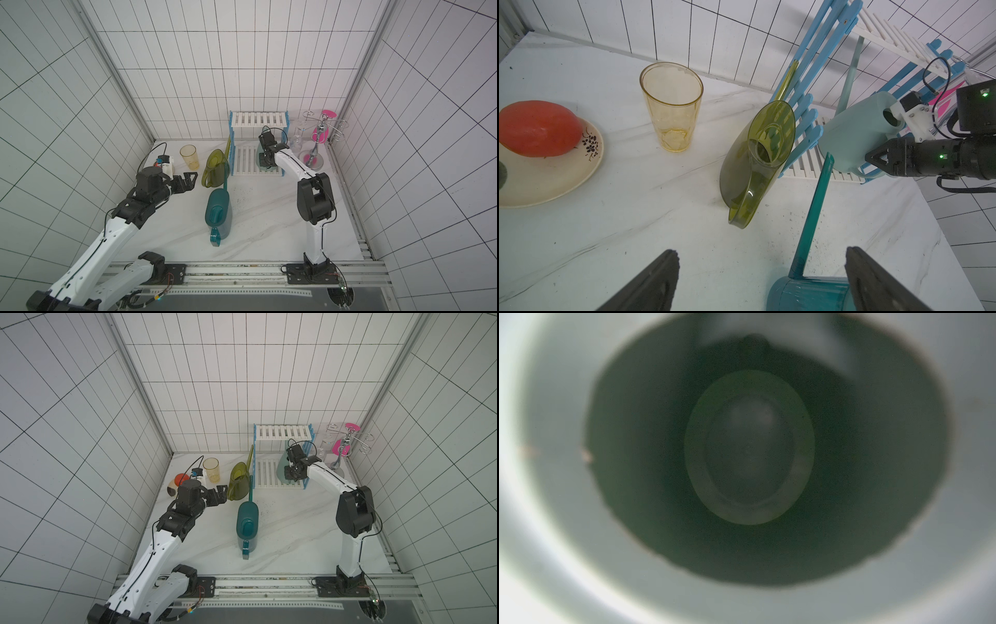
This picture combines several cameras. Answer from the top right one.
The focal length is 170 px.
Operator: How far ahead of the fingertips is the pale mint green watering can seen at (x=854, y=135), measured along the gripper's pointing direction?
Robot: 30.7 cm
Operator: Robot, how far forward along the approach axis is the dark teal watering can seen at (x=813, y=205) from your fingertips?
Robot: 13.3 cm
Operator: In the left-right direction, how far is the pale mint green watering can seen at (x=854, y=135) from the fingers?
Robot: right 22.8 cm
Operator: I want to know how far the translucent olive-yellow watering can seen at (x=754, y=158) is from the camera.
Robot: 24.6 cm
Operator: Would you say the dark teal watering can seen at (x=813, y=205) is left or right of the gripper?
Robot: right
